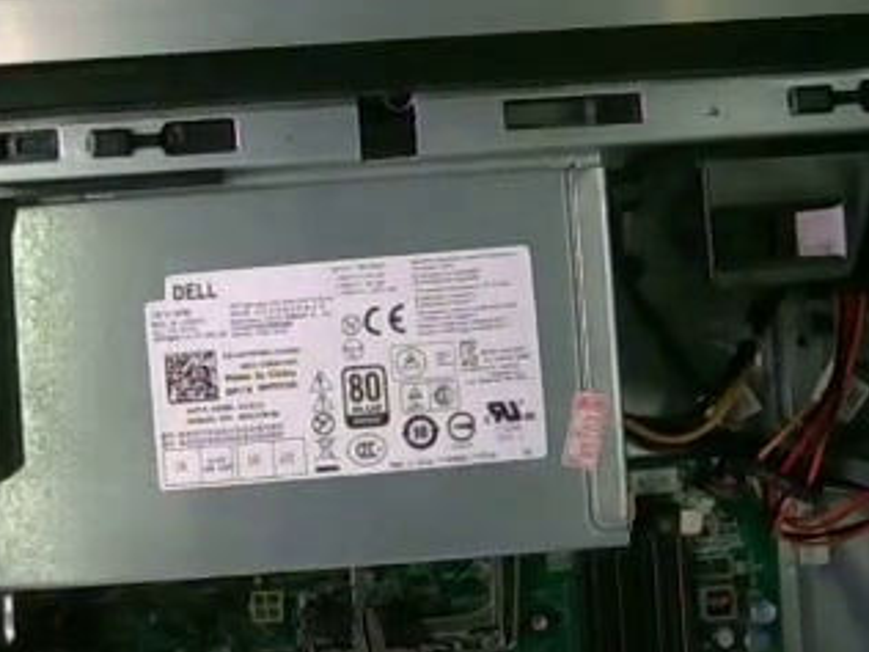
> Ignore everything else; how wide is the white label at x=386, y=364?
Around 42 millimetres across.
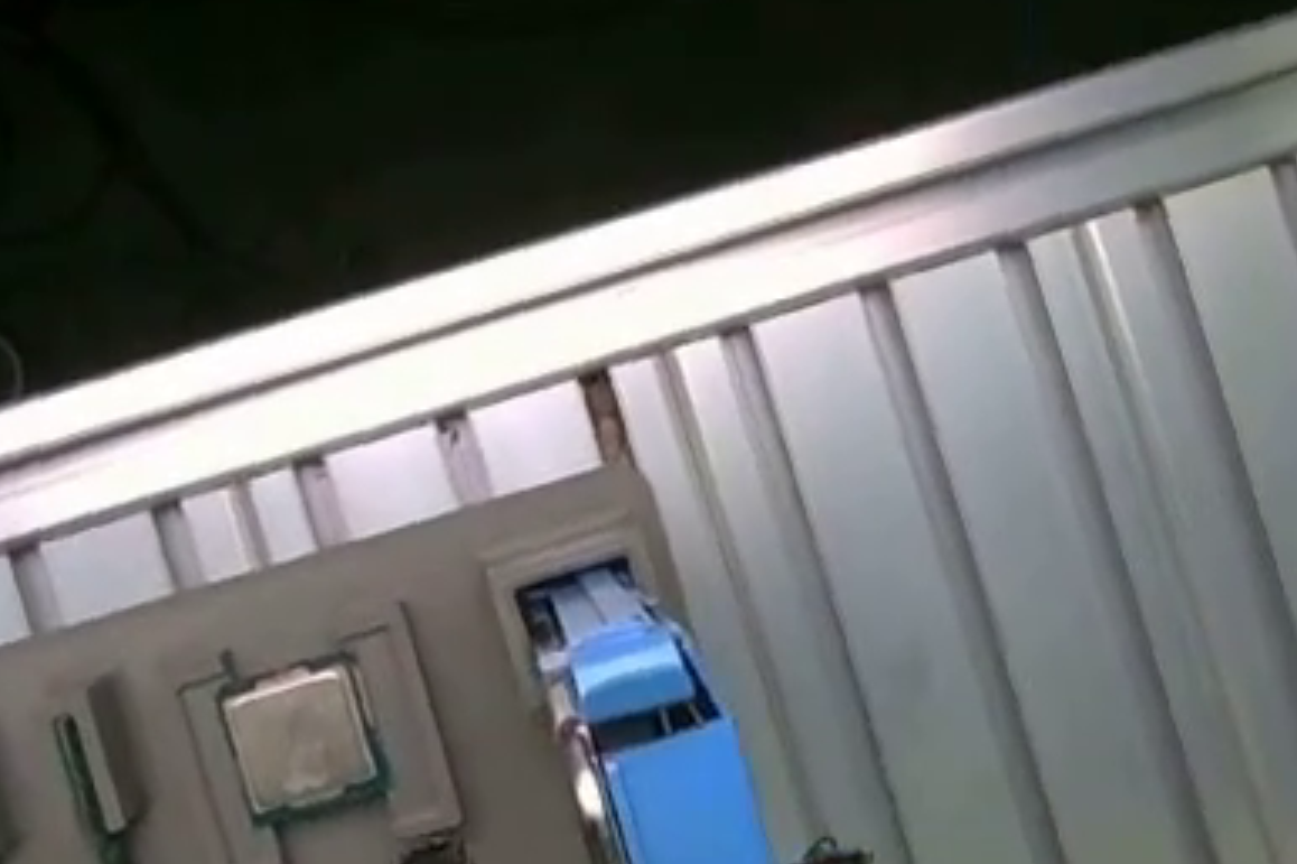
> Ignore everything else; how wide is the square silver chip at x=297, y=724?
Around 34 millimetres across.
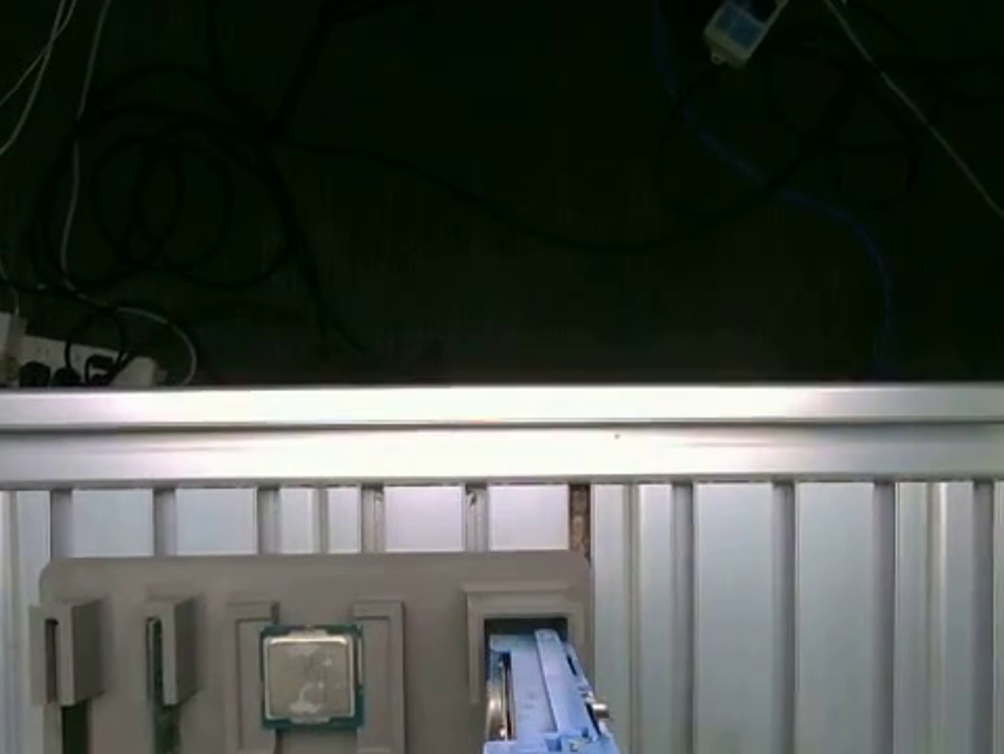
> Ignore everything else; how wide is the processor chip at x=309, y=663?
Around 35 millimetres across.
